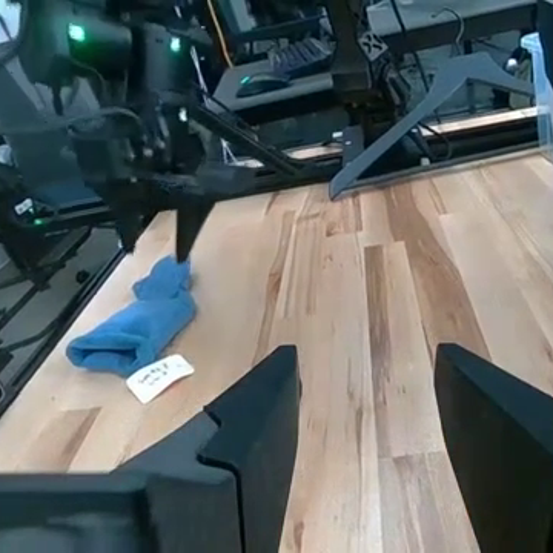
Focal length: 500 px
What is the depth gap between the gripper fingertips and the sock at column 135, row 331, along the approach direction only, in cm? 29.5 centimeters in the pointing direction.
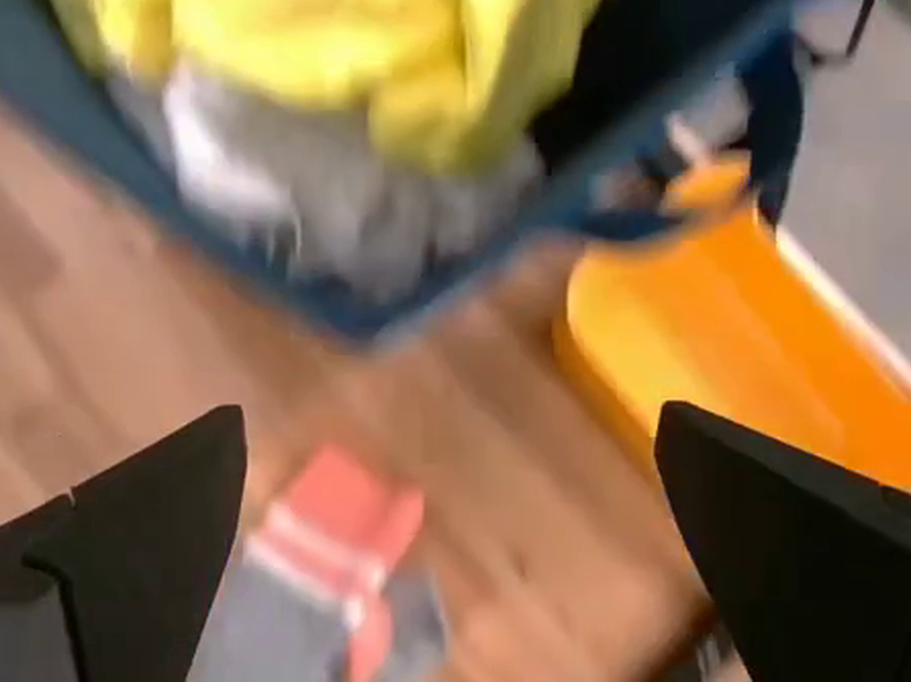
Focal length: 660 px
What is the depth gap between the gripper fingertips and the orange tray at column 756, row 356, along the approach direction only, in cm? 27.7 centimeters in the pointing direction.
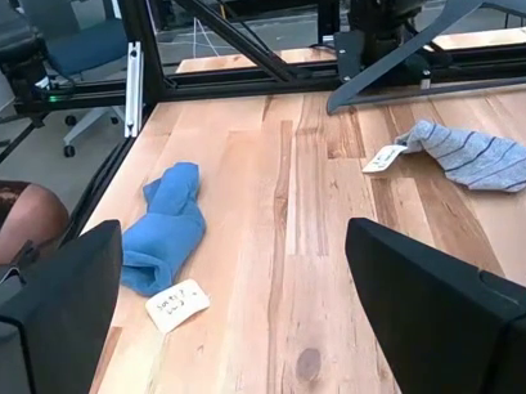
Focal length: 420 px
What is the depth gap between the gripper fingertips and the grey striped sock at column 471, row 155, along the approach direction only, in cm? 30.2 centimeters in the pointing direction.
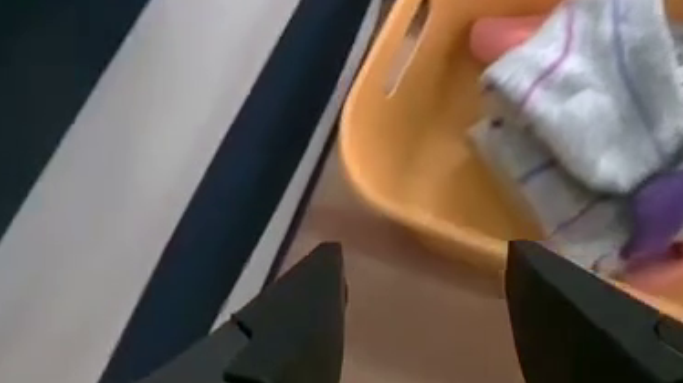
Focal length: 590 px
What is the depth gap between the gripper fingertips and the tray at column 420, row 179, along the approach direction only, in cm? 15.3 centimeters in the pointing direction.
